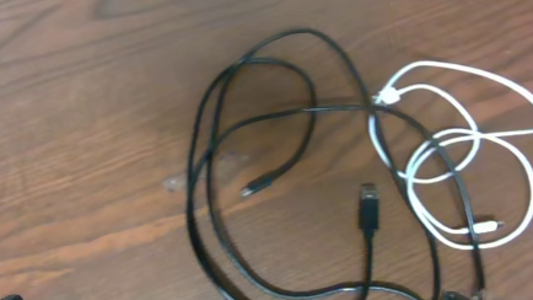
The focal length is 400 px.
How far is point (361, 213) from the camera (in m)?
0.338
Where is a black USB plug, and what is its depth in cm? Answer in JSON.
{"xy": [370, 199], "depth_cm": 33.8}
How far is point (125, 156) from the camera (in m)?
0.375
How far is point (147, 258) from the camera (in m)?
0.346
